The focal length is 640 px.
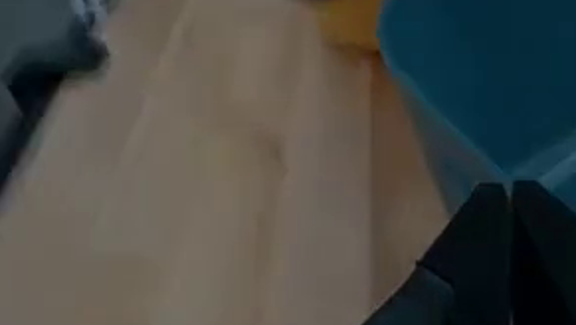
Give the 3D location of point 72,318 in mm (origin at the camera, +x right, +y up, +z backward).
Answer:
(-90, -66, -311)

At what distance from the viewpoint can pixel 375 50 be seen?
38.7cm

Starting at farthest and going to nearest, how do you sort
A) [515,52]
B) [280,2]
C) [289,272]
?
1. [280,2]
2. [289,272]
3. [515,52]

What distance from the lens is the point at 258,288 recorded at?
293mm

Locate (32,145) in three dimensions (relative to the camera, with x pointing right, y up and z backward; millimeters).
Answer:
(-142, 11, -407)

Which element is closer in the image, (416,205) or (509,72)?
(509,72)

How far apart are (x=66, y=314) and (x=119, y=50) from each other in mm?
201

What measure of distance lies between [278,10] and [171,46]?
0.074m

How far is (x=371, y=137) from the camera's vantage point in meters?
0.337

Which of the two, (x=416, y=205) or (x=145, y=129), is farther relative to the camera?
(x=145, y=129)

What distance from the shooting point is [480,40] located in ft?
0.801

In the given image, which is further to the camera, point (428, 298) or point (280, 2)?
point (280, 2)

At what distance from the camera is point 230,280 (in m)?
0.300

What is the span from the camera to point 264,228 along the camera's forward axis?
316 millimetres

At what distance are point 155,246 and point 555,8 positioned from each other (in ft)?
0.699

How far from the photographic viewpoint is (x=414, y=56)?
225 millimetres

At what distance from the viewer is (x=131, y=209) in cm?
34.8

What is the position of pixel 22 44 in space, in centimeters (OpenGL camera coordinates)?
(-18.2, 8.4, -49.3)

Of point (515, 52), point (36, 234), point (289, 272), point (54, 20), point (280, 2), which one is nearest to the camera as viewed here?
point (515, 52)

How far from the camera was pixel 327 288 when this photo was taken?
0.927 ft

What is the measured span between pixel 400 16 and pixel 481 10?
4.3 cm

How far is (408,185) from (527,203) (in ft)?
0.723

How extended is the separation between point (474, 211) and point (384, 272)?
7.70 inches
